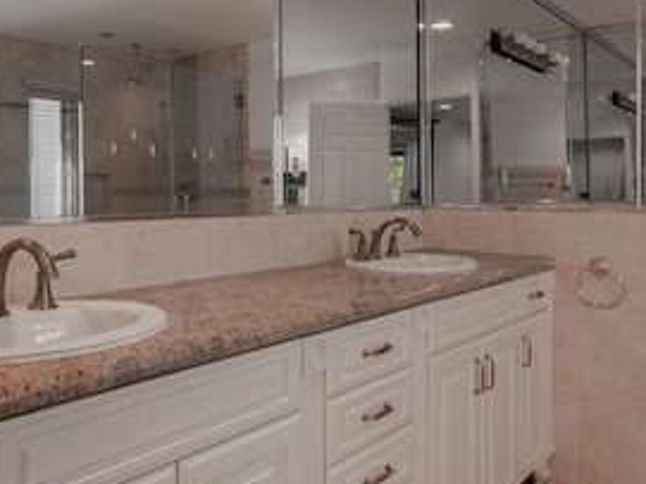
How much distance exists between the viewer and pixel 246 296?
60.1 inches

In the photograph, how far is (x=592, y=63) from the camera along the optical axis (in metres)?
2.58

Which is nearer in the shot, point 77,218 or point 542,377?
point 77,218

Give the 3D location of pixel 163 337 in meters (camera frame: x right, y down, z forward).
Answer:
(-0.28, 0.16, 1.07)

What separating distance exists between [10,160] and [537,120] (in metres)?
2.15

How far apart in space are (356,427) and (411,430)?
25cm

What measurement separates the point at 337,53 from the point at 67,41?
1176mm

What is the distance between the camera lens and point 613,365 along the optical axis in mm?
2377

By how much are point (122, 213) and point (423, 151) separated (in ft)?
5.09

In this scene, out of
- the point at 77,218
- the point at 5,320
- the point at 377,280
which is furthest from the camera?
the point at 377,280

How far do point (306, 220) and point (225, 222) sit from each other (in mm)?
395

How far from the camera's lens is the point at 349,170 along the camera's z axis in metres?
2.48

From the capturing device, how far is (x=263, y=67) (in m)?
1.98

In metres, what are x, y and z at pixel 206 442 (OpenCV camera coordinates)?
(-0.21, 0.34, 1.10)

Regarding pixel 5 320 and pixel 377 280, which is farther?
pixel 377 280

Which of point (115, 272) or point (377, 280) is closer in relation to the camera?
point (115, 272)

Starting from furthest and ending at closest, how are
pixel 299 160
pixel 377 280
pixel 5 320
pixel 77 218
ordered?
pixel 299 160 → pixel 377 280 → pixel 77 218 → pixel 5 320

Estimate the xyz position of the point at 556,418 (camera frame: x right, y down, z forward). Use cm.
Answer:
(86, 65, 251)

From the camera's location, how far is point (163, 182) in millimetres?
1673

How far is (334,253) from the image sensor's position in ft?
7.65

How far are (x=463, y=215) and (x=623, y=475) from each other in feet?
3.56

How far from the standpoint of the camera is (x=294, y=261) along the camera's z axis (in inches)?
84.4

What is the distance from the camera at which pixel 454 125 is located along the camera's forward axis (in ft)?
9.04
